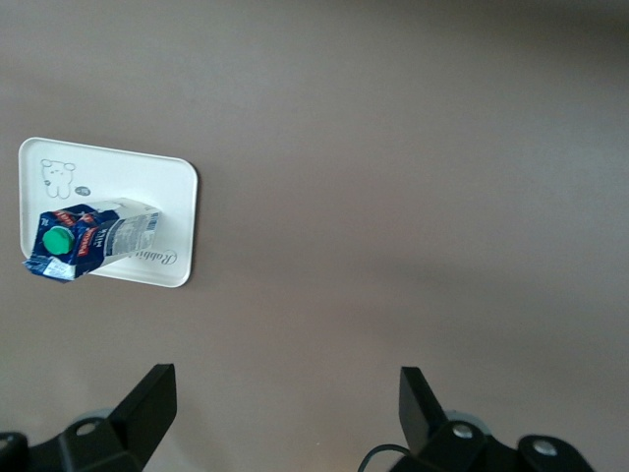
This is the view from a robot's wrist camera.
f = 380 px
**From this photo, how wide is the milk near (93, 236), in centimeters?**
around 9.0 centimeters

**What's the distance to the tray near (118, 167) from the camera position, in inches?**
around 24.9 inches

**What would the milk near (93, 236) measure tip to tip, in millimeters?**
around 192 millimeters

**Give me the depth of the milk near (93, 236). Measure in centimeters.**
around 49.0 centimeters

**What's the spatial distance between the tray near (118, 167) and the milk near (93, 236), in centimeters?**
around 18.8 centimeters

